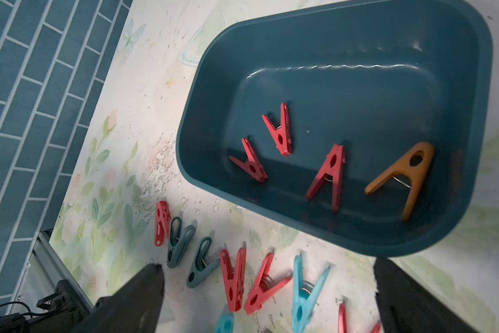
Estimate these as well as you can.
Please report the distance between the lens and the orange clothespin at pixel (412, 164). 174 millimeters.
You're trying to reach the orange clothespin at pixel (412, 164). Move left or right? Right.
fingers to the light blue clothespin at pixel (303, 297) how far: 127 millimeters.
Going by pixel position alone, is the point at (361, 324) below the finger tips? Yes.
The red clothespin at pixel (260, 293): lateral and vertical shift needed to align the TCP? 3 millimeters left, then 125 millimeters down.
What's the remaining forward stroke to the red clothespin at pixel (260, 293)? 66 millimeters.
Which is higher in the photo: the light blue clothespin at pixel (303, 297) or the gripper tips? The gripper tips.
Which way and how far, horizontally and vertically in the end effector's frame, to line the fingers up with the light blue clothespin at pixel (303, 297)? 35 millimeters right, then 110 millimeters down.
